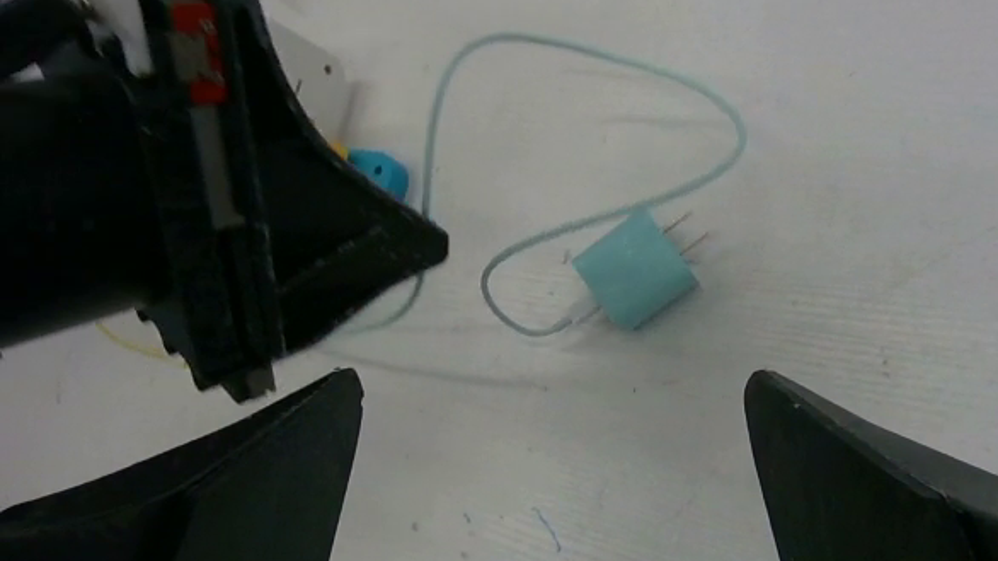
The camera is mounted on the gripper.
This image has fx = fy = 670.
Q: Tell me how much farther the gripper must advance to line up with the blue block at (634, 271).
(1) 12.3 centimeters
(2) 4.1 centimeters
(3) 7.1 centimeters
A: 1
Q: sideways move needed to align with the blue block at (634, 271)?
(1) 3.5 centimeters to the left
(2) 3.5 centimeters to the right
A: 2
